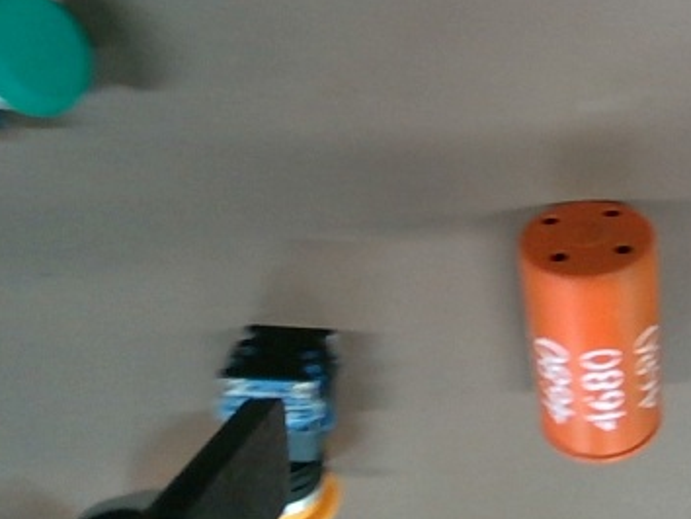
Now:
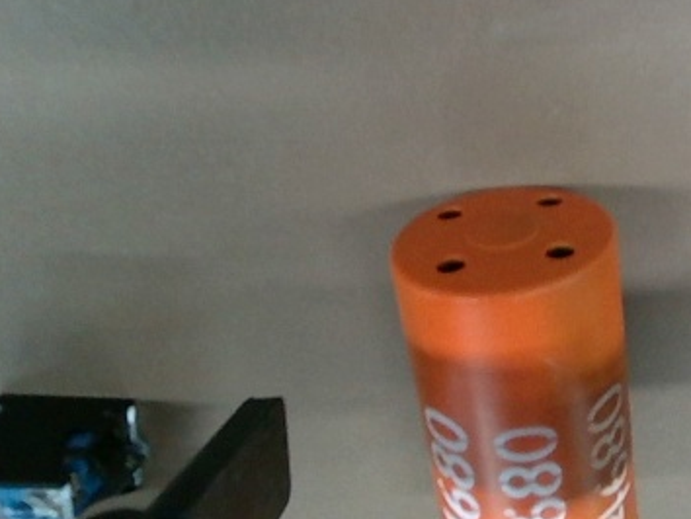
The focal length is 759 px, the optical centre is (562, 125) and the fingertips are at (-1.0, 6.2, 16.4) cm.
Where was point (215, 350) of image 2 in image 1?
[387, 298]
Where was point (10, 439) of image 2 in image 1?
[268, 352]
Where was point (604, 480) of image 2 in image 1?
[643, 382]
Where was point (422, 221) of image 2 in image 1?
[534, 224]
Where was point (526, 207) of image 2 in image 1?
[598, 217]
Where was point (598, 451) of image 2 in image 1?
[640, 364]
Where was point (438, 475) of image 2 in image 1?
[540, 377]
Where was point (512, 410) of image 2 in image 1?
[593, 341]
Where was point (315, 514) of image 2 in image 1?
[453, 399]
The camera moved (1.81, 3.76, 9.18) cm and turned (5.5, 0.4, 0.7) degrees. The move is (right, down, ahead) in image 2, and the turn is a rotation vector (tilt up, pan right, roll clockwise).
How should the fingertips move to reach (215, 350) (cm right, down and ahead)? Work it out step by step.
Match in image 1: (387, 298)
Lens distortion: small
Without the rotation = (387, 298) rotated by (-5.5, -0.4, -0.7) degrees = (379, 379)
Shift in x = 379 − 215 = 164 px
Pixels from centre = 379 − 562 = -183 px
Depth = (focal length × move right − pixels from centre × move ahead) / shift = (759 × 1.81 − (-183) × 9.18) / 164 = (1373.79 − (-1679.94)) / 164 = 3053.73 / 164 = 18.6 cm
Right of the camera = (x − centre x) × depth / focal length = (215 − 562) × 18.6 / 759 = -8.5 cm
Down from the camera = (y − centre y) × depth / focal length = (350 − 125) × 18.6 / 759 = 5.5 cm
Offset = (right, down, depth) − fingertips = (-8.5, 5.5, 18.6) − (-1.0, 6.2, 16.4) = (-7.5, -0.7, 2.2) cm
Would the fingertips close on that exact spot? no
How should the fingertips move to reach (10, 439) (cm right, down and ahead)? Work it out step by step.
Match in image 1: (268, 352)
Lens distortion: small
Without the rotation = (268, 352) rotated by (-5.5, -0.4, -0.7) degrees = (255, 439)
Shift in x = 255 − 10 = 245 px
Pixels from centre = 255 − 562 = -307 px
Depth = (focal length × move right − pixels from centre × move ahead) / shift = (759 × 1.81 − (-307) × 9.18) / 245 = (1373.79 − (-2818.26)) / 245 = 4192.05 / 245 = 17.1 cm
Right of the camera ≈ -12.6 cm
Down from the camera ≈ 7.2 cm
Offset = (right, down, depth) − fingertips = (-12.6, 7.2, 17.1) − (-1.0, 6.2, 16.4) = (-11.6, 1.0, 0.7) cm
Would the fingertips close on that exact spot? no
